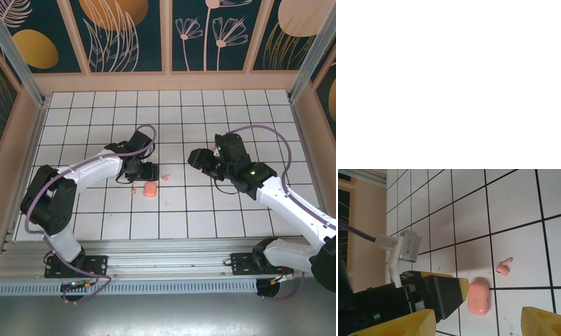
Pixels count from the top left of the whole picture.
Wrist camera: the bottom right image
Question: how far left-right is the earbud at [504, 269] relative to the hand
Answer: 48 mm right or so.

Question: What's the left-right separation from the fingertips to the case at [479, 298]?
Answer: Around 7 mm right.

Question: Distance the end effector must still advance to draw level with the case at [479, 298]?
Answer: Something like 173 mm.

